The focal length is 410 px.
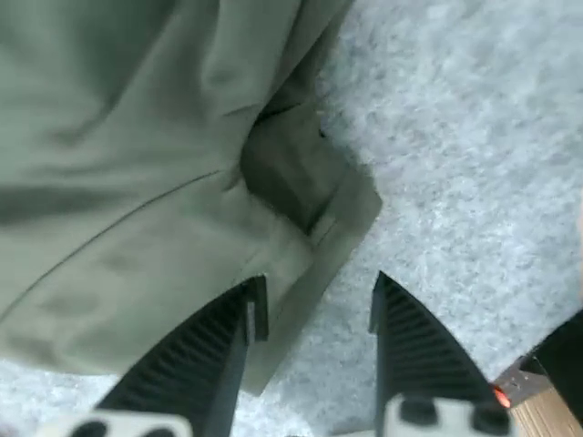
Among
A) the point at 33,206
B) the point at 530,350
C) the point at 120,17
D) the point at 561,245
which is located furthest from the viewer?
the point at 530,350

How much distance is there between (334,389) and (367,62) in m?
0.146

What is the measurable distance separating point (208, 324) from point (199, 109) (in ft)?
0.203

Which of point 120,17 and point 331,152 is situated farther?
point 331,152

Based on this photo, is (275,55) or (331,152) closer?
(275,55)

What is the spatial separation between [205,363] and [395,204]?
0.089m

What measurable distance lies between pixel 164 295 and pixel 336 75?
9.9 cm

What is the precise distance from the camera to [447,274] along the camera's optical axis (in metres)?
0.167

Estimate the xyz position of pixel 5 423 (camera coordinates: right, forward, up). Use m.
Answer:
(-0.144, 0.207, -0.104)

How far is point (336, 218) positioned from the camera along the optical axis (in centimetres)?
15.0

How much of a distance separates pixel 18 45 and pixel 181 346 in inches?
3.58

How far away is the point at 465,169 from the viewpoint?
0.143 metres

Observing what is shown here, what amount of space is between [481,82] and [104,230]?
13.0 cm

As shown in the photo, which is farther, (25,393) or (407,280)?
(25,393)

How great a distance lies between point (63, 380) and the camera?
190 mm

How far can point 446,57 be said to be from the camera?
4.86 inches

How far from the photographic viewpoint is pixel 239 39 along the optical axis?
0.368 feet

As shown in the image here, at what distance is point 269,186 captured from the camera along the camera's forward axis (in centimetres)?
14.1

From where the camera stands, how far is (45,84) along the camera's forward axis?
0.378 feet

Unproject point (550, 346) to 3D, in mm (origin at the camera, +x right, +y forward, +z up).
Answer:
(119, 187, -58)

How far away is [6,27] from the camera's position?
4.23 inches

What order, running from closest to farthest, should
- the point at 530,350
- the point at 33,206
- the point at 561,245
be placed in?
the point at 33,206
the point at 561,245
the point at 530,350

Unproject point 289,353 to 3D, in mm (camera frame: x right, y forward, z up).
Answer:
(0, 187, -61)
